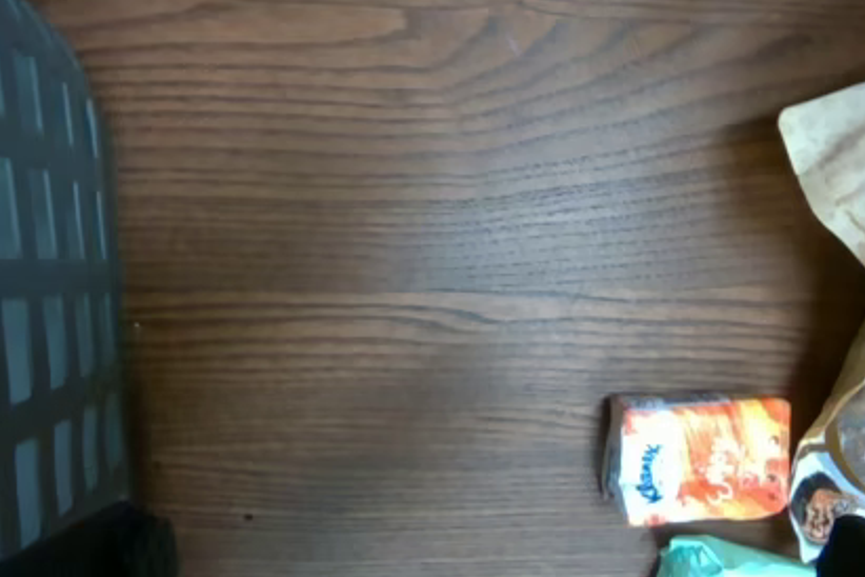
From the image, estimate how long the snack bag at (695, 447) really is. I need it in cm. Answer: approximately 7.9 centimeters
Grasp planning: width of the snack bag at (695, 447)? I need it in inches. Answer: approximately 2.1 inches
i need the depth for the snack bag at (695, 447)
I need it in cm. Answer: approximately 29.0 centimeters
